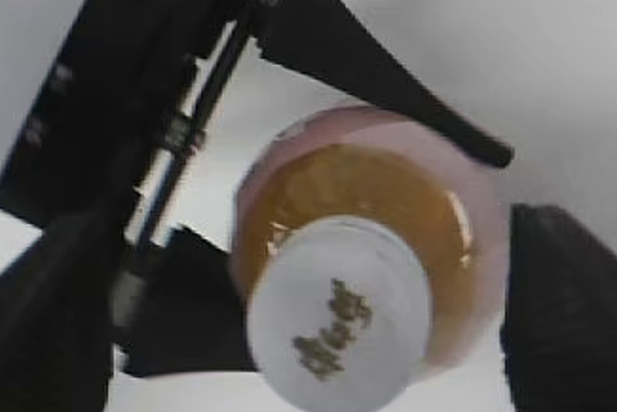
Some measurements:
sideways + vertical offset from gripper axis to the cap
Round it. Right: 1 cm, down: 2 cm.
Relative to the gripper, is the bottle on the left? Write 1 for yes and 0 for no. 0
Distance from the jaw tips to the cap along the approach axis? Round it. 2 cm.
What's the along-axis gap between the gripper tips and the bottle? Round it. 3 cm.
